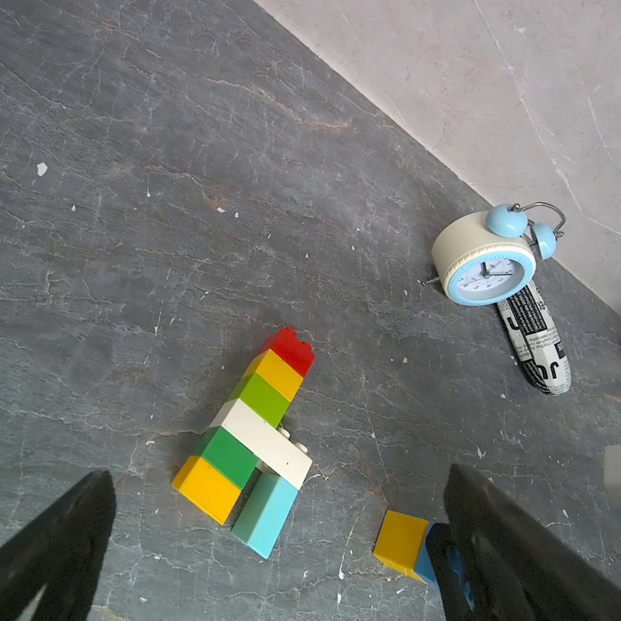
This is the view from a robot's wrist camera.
(1) Is it true that the alarm clock located at <484, 249> is anywhere but the right half of the image? Answer in JSON.
Solution: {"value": "no"}
(2) Someone behind the camera is looking at the alarm clock located at <484, 249>. Which way should they turn their head to see the yellow brick located at <201, 484>, right or left? Answer in JSON.
Solution: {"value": "left"}
(3) Someone sharing the camera's viewpoint is told to glance toward the yellow brick located at <201, 484>. With 12 o'clock straight ahead, should they glance nearer 9 o'clock or 3 o'clock? Answer in JSON.
Solution: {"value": "9 o'clock"}
(4) Relative to the alarm clock located at <484, 249>, does the light blue brick located at <266, 509> belong to the foreground or the background of the shot? Answer in JSON.
Solution: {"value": "the foreground"}
